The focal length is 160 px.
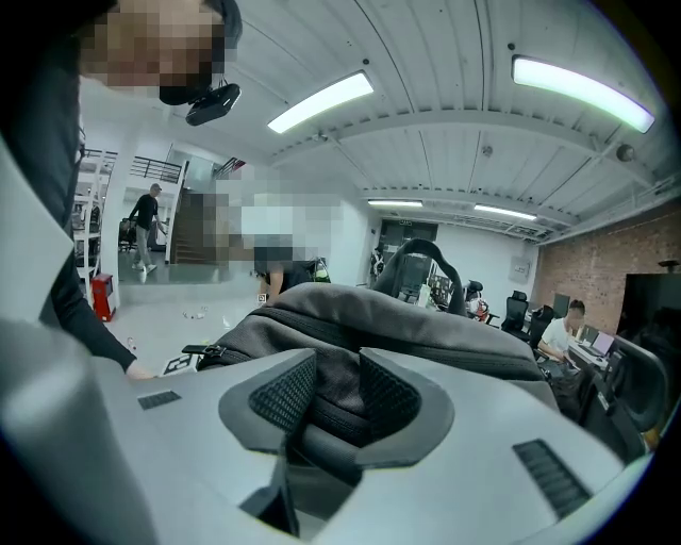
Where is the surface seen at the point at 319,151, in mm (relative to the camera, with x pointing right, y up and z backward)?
(-322, 2075, -2468)

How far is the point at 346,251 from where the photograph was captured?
13.192ft

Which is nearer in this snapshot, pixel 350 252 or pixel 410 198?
pixel 410 198

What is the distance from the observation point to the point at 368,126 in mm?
1586

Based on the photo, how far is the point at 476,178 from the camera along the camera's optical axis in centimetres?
204.4

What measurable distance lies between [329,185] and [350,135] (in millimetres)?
1820

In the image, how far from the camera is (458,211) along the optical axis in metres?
3.278

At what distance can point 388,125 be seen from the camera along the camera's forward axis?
56.92 inches

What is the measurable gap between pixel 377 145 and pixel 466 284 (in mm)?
2598

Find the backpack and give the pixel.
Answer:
(426, 325)

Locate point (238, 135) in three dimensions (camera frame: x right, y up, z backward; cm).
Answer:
(-168.9, 228.0, -201.5)

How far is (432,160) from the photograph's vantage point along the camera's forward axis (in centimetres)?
204.3

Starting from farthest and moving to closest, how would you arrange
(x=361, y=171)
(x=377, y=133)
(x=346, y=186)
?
(x=346, y=186) → (x=361, y=171) → (x=377, y=133)

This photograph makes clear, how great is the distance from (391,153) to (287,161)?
1.818m

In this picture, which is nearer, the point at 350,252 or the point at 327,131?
the point at 327,131

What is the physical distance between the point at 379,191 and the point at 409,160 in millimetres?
1476

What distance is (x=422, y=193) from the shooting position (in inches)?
122.47

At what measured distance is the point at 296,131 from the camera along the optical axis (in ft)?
6.439
